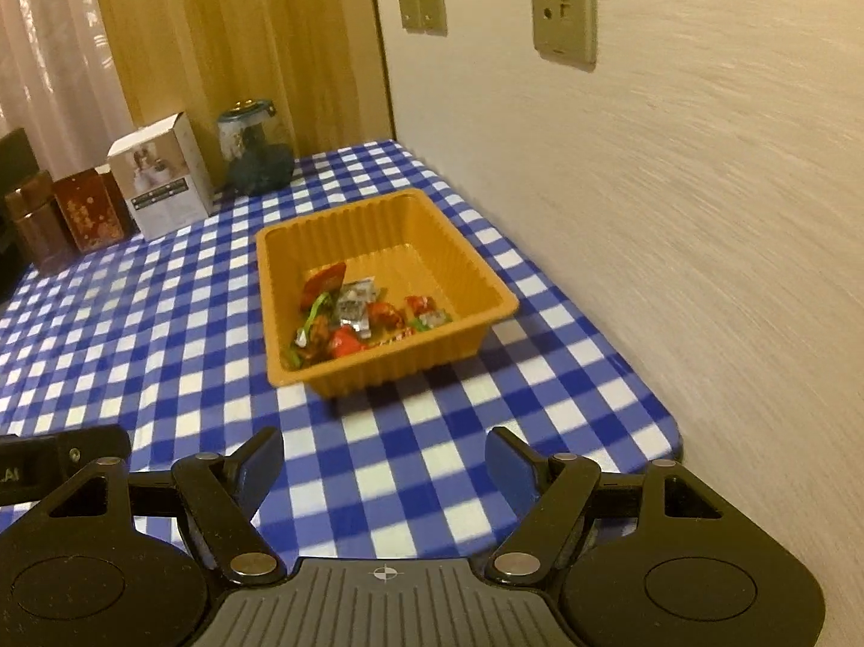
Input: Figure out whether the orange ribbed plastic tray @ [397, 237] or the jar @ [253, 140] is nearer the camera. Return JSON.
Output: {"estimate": "orange ribbed plastic tray"}
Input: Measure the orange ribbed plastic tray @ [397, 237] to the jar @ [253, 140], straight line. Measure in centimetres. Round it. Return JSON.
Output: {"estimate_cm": 35}
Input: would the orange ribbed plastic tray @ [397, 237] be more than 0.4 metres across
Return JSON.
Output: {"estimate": false}
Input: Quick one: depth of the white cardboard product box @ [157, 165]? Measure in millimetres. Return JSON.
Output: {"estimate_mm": 651}
